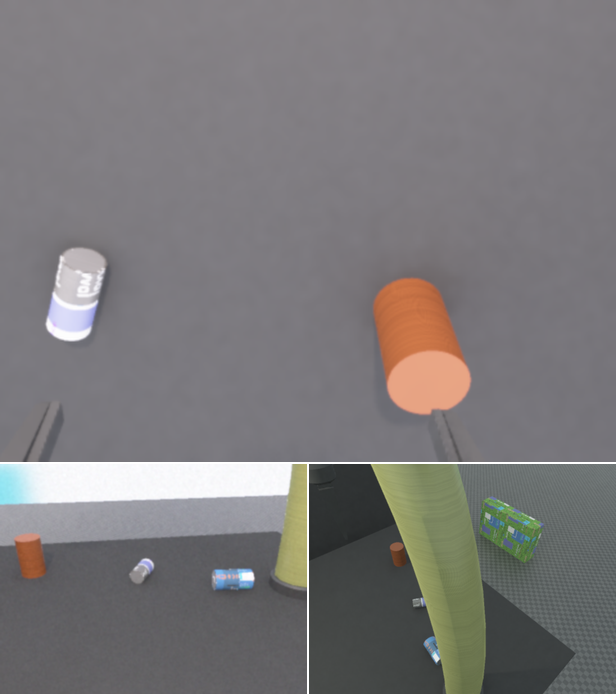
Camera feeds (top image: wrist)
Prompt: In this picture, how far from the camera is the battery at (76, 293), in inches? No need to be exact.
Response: It's roughly 14 in from the lens.

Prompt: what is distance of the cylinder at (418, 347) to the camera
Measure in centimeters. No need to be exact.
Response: It's about 33 cm away.

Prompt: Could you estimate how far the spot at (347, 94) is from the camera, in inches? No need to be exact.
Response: Estimated at 13 in.

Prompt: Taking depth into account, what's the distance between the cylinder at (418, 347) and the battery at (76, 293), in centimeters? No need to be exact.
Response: That's roughly 19 cm.

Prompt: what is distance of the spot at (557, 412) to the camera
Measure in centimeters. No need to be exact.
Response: Estimated at 44 cm.

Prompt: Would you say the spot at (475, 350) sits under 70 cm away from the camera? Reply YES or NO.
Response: YES

